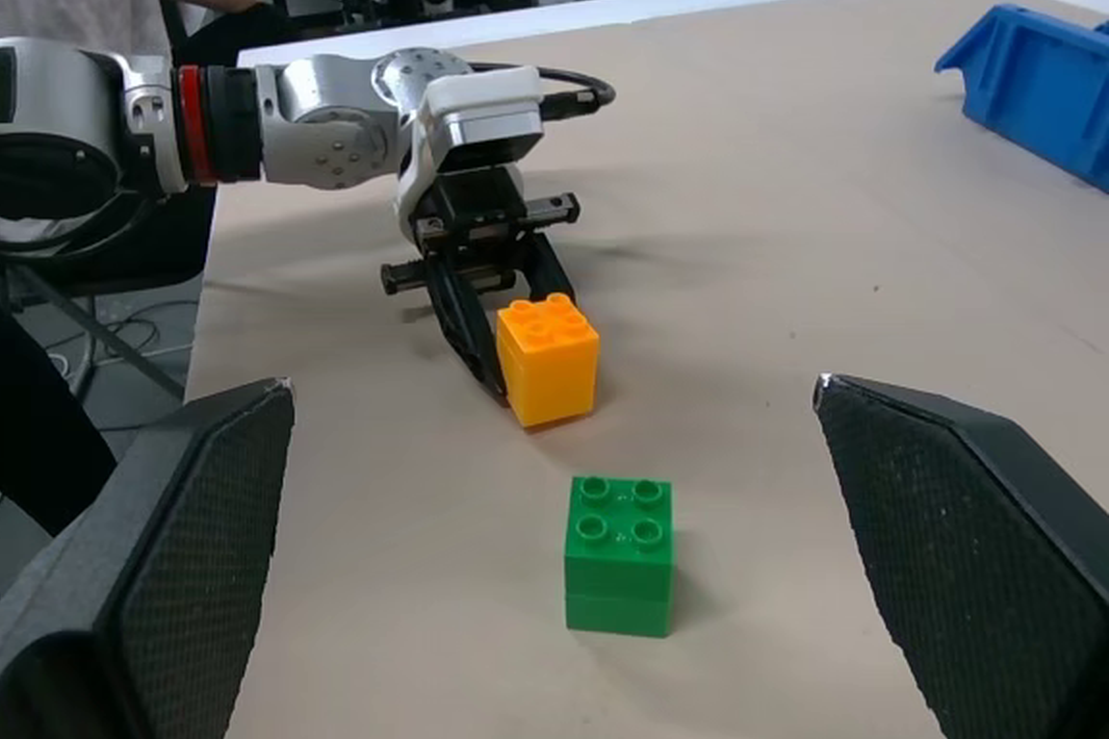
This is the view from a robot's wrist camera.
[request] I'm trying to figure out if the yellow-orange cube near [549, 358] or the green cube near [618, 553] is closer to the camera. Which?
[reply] The green cube
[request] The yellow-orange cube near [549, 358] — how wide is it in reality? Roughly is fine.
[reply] Around 40 millimeters
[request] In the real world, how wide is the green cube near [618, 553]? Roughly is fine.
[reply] Around 31 millimeters
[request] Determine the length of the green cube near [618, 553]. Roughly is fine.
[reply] Around 46 millimeters
